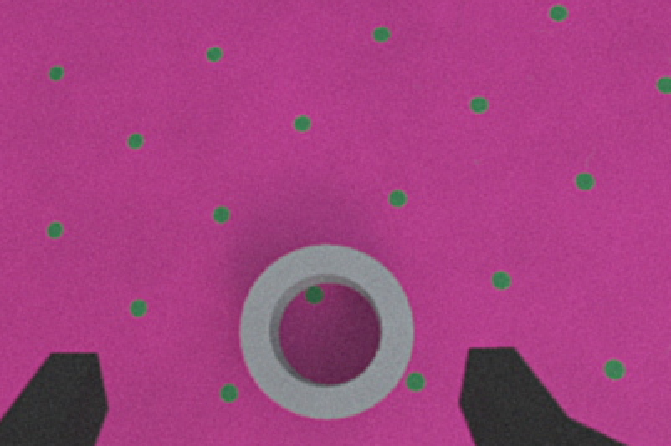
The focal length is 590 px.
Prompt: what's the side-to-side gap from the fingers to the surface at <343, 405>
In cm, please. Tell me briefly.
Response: Something like 1.6 centimeters right.

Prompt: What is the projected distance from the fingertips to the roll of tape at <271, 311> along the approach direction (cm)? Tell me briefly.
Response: Roughly 6.7 centimeters ahead of the tips.

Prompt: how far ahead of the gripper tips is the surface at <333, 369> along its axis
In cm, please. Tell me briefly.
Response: 7.0 centimeters in the pointing direction.

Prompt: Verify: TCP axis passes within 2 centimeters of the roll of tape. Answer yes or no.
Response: No.

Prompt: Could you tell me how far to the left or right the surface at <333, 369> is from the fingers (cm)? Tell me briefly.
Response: Just about 1.5 centimeters right.

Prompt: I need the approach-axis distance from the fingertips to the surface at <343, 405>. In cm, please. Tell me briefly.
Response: Estimated 4.9 centimeters.

